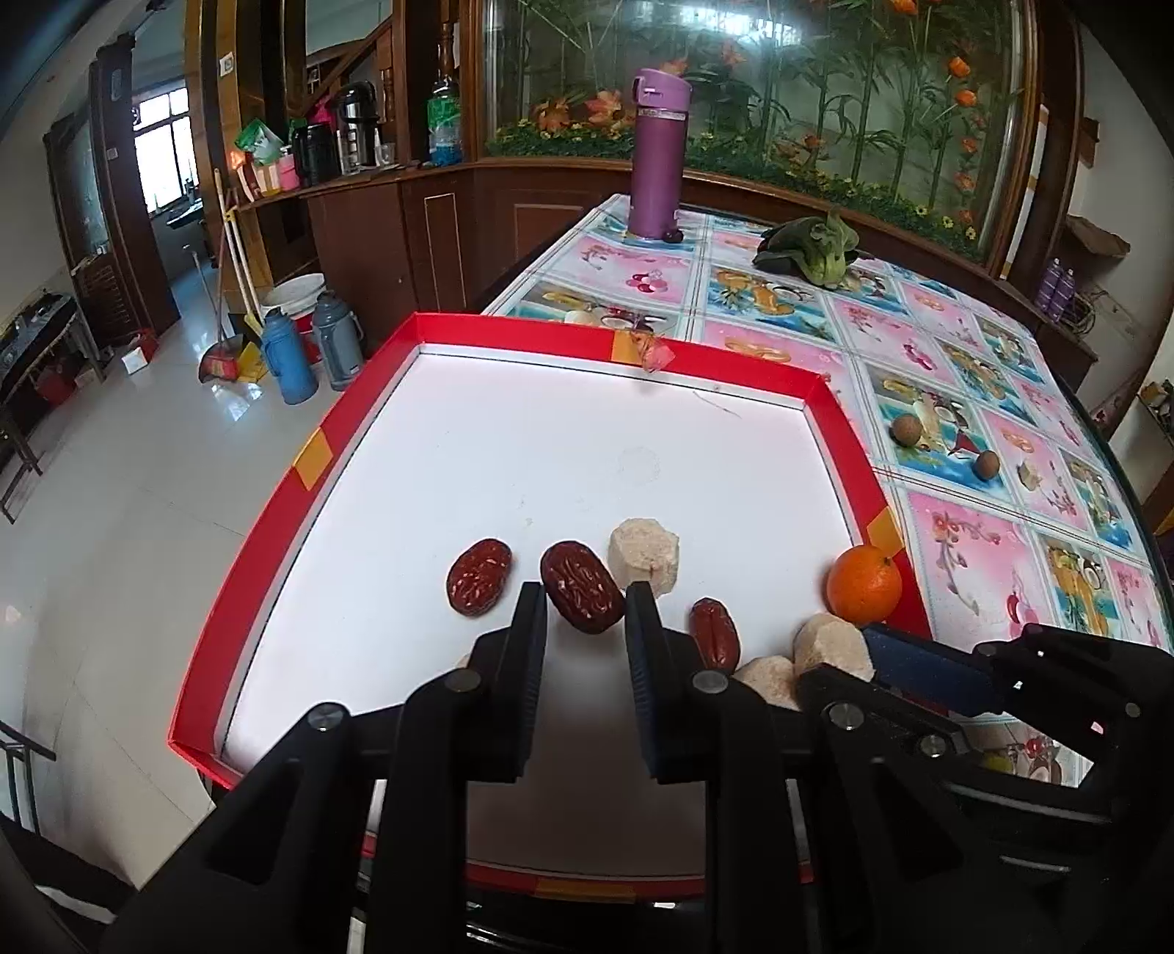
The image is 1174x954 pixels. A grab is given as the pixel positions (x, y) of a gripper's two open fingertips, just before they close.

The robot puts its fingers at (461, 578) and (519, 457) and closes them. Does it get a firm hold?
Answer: No

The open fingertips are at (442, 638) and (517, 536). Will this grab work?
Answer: Yes

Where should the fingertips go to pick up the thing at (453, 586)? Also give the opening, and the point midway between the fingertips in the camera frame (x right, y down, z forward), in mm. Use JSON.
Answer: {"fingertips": [[434, 566], [531, 603]], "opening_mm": 41, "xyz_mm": [-37, 37, 160]}

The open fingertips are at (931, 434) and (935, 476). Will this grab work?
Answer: No

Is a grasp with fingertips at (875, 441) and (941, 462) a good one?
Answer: No

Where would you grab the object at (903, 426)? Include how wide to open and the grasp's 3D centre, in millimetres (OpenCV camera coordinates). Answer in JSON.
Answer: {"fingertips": [[883, 410], [923, 465]], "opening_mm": 55, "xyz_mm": [223, -33, 256]}

